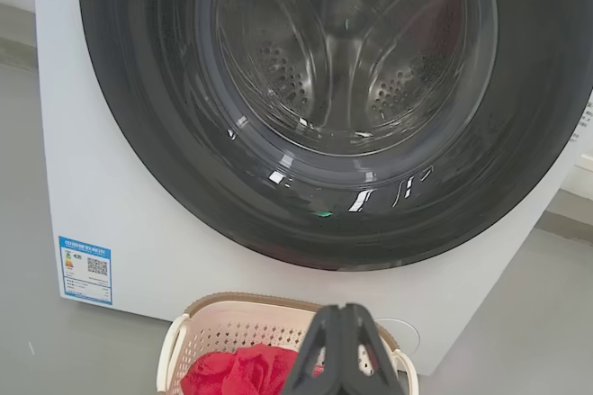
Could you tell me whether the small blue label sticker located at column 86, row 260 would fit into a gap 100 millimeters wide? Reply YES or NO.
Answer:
YES.
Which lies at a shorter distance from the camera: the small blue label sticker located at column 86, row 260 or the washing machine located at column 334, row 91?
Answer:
The washing machine.
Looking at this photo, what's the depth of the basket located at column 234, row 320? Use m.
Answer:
Approx. 0.599 meters.
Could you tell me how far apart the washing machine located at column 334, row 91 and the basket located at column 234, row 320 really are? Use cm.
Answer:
Approx. 32.7 centimeters.
